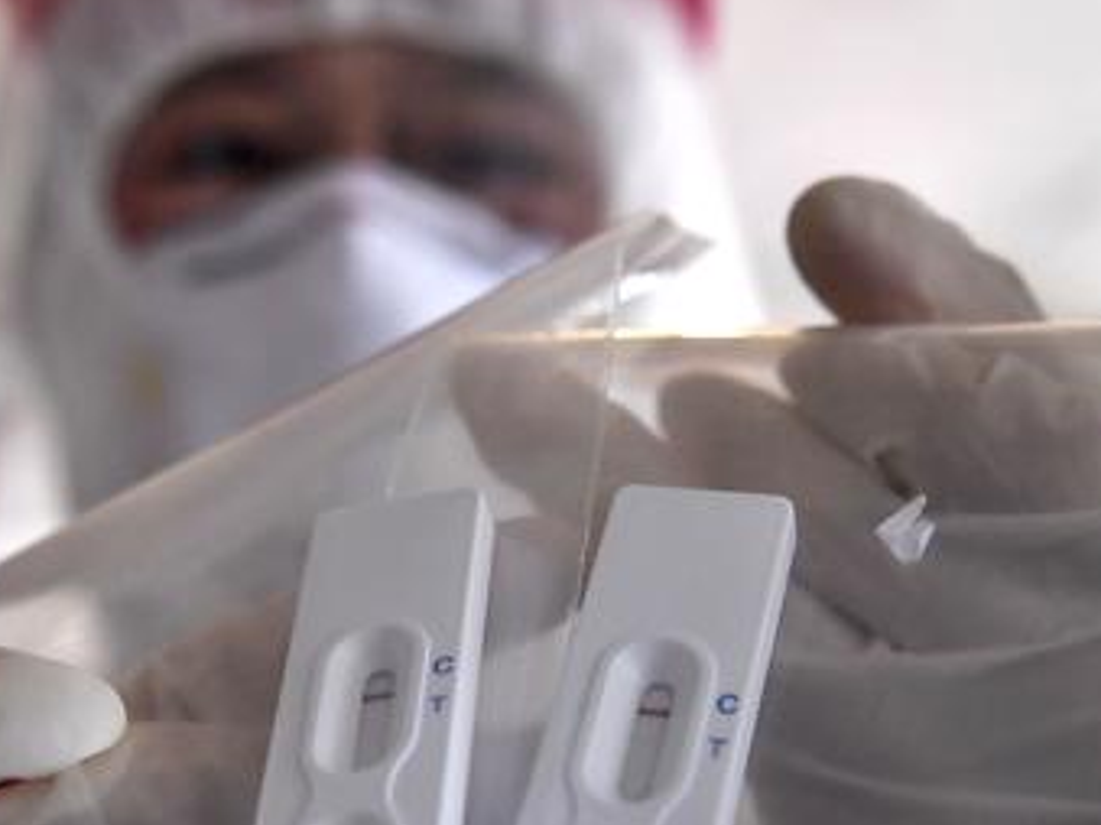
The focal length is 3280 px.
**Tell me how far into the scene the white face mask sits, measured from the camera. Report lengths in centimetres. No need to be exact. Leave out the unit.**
99

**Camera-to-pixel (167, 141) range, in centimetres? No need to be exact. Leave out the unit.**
106

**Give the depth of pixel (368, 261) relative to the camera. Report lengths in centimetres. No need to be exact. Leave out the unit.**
98

